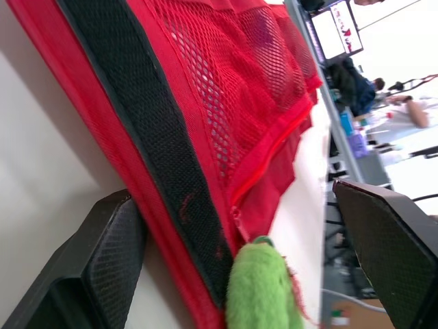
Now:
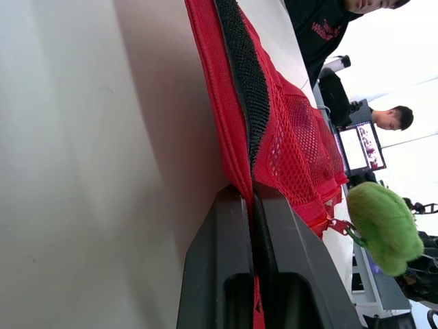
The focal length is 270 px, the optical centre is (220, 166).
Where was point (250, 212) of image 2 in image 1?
on the gripper
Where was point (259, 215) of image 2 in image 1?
on the gripper
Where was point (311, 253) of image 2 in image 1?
on the gripper
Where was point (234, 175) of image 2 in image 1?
moved
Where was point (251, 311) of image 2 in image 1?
on the gripper
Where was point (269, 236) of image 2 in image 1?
on the gripper
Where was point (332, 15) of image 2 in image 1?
out of view
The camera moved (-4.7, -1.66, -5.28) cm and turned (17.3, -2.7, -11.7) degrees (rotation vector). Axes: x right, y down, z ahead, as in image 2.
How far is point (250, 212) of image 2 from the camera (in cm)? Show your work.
Same point in image 1: it moves with the camera, so can't triangulate
Depth by eye ≈ 7.7 cm
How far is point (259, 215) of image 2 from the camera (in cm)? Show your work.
Same point in image 1: it moves with the camera, so can't triangulate
Depth by eye ≈ 7.1 cm
